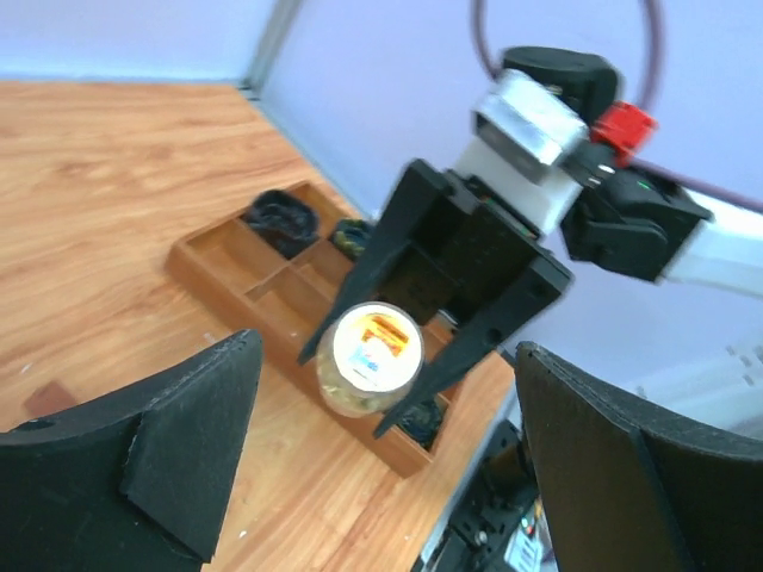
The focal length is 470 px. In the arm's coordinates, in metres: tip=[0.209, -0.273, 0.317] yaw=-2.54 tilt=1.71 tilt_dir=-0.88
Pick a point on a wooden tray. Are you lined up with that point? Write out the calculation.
Wooden tray: pixel (260, 291)
Going straight down, the gripper lands: below the image
Offset right in the image ≈ -0.008 m
Offset up in the image ≈ 0.289 m
Image right, in the arm's axes = (cos(yaw), sin(yaw)) = (cos(-2.54), sin(-2.54)) = (-0.824, -0.566)
Image up, in the arm's axes = (-sin(yaw), cos(yaw)) = (0.566, -0.824)
Move = offset right × image right + offset up × image up = -0.008 × (-0.824, -0.566) + 0.289 × (0.566, -0.824) = (0.170, -0.234) m
New position = tip + move = (0.209, -0.273) + (0.170, -0.234) = (0.379, -0.507) m
Length of the move = √(0.170² + (-0.234)²) = 0.289 m
Lined up (within 0.02 m)? 0.289 ≥ 0.02, so no
